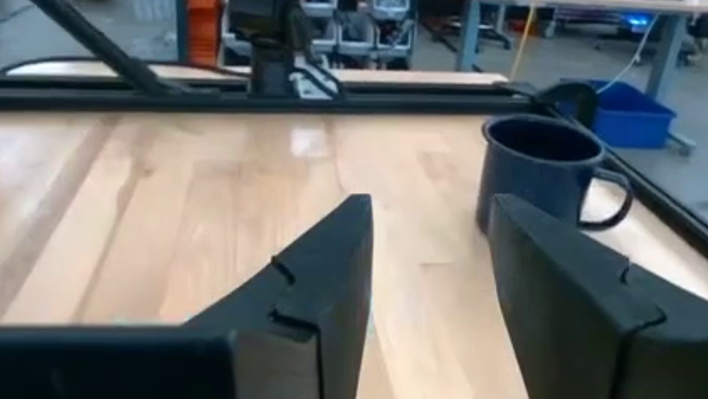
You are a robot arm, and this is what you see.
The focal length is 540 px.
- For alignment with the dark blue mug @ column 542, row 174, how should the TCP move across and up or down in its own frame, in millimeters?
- Shift 117 mm to the right and 130 mm down.
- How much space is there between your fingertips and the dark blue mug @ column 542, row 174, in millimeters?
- 334 mm in a straight line.
